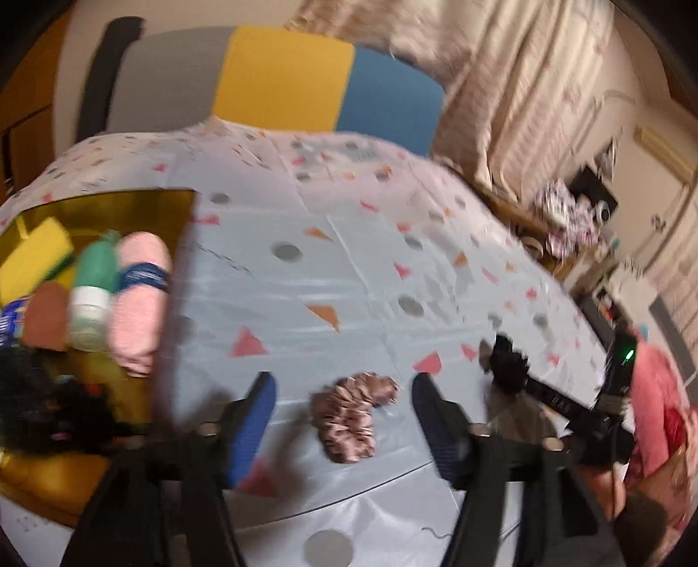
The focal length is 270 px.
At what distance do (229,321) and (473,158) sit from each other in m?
1.149

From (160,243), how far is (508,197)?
131.0cm

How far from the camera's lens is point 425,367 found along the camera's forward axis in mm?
233

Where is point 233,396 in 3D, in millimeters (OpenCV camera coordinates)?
(-72, 60, 159)

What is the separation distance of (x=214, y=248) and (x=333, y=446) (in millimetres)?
214

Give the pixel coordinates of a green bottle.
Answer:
(94, 288)

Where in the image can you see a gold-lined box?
(108, 209)

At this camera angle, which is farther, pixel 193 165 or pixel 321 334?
pixel 193 165

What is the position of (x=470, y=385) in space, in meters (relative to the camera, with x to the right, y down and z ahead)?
(0.126, 0.081, 0.236)

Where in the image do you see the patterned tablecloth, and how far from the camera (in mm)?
[326,271], 275 mm

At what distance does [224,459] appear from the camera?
2.48 inches

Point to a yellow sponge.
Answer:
(35, 258)

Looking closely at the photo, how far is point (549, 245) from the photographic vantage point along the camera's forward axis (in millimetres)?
1311

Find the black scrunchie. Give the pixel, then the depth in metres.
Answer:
[508, 361], 0.241 metres

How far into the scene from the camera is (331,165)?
0.554 meters

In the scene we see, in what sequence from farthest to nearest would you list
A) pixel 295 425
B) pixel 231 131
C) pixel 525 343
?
pixel 231 131 → pixel 525 343 → pixel 295 425

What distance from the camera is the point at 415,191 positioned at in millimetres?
496

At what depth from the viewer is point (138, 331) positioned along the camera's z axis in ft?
0.415

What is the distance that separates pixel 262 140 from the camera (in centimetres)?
60.6

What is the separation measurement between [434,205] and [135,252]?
0.480m

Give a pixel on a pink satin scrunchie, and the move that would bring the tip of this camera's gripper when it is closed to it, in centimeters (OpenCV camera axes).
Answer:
[349,415], offset (0.4, 3.7, 3.2)

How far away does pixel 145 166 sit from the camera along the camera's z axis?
0.309 metres

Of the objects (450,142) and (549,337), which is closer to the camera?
(549,337)
